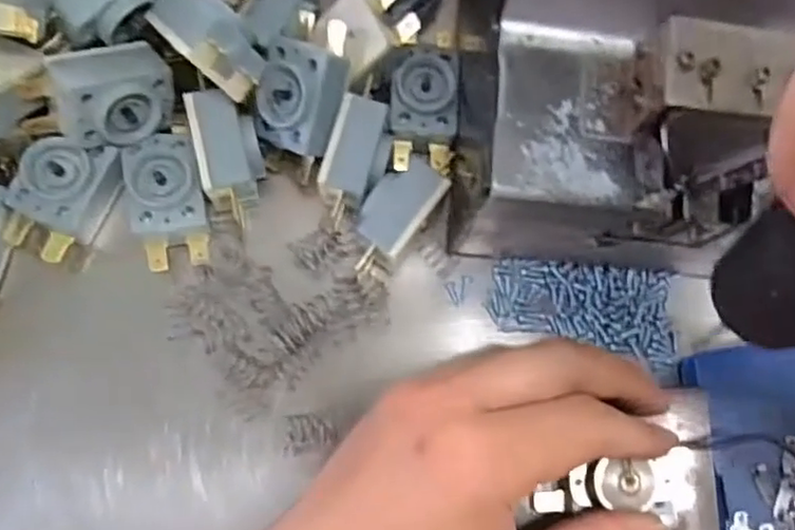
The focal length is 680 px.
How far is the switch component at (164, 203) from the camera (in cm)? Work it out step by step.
Opposite edges: (163, 134), (193, 264)
Actual size ≈ 4.9 cm
Apparent size = √((193 − 163)² + (264 − 134)²) = 133 px
Depth = focal length × actual size / apparent size = 680 × 4.9 / 133 = 25.1 cm
